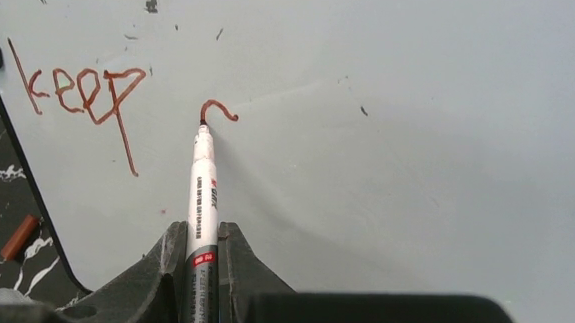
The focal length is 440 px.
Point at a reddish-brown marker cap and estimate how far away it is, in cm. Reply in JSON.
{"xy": [29, 224], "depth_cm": 38.0}
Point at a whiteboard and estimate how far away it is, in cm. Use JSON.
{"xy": [423, 64], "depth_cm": 14.3}
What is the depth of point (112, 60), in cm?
19.4
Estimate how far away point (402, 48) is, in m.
0.143
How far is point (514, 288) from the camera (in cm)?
17.3
